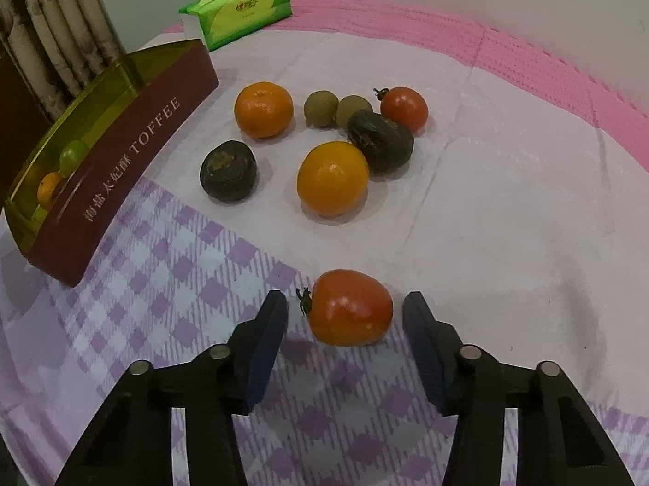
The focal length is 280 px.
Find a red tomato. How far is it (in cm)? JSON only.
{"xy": [348, 309], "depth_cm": 10.4}
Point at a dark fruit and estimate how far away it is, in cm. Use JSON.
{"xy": [228, 172], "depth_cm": 15.0}
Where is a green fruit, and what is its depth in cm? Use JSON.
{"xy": [320, 106], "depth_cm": 17.8}
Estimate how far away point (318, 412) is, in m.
0.11
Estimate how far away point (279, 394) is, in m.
0.11
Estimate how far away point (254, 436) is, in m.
0.10
